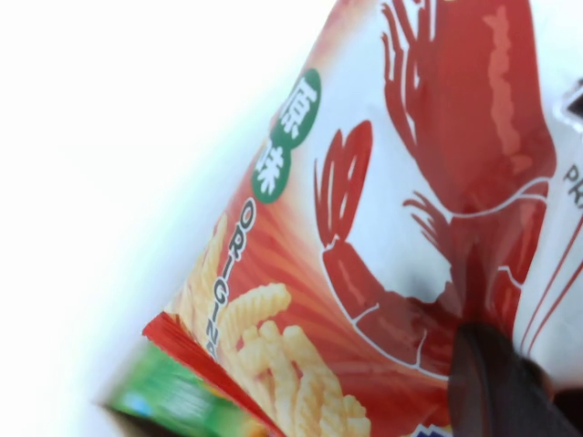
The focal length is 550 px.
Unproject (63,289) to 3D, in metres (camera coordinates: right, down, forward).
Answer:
(-0.144, 0.045, 0.350)

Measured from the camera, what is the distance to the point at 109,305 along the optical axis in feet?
1.218

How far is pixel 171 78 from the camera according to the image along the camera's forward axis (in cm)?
32.3

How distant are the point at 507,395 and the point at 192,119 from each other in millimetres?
289

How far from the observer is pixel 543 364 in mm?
95

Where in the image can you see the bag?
[419, 182]

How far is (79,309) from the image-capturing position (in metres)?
0.362

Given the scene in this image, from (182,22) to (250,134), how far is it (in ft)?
0.276

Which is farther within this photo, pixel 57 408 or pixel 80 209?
pixel 57 408

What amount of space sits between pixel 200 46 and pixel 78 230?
13.2cm

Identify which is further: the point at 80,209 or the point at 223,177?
the point at 223,177

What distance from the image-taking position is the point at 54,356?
0.368 meters

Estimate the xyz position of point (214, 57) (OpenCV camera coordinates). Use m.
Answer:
(-0.046, -0.096, 0.332)

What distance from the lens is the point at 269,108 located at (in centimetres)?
36.6

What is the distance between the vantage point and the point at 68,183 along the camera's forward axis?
321 millimetres

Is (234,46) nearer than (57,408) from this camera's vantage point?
Yes

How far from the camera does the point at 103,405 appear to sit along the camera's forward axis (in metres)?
0.405

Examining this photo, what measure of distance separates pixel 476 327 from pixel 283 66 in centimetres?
27.9
